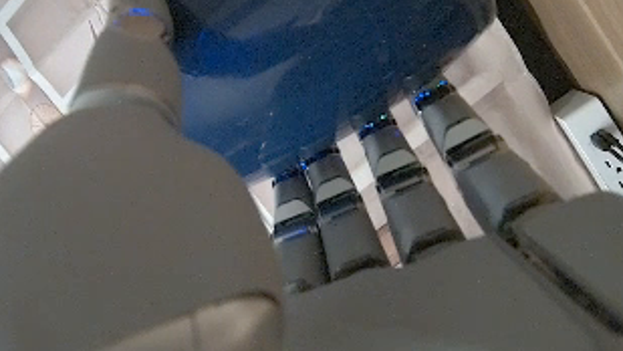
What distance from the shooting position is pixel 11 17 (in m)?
0.64

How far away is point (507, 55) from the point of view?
563 millimetres

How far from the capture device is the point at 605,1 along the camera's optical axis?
39.1 cm

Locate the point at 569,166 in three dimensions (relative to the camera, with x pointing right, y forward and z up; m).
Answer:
(0.318, 0.591, 0.011)

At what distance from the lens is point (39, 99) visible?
0.66 metres

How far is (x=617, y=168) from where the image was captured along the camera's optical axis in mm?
561

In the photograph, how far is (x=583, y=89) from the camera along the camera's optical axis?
58.5cm

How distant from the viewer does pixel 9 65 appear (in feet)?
2.15

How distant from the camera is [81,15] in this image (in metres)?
0.62

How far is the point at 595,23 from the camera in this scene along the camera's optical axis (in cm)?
43.7

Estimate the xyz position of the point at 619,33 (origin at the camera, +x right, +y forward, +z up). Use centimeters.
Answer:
(26.2, 40.6, 11.3)
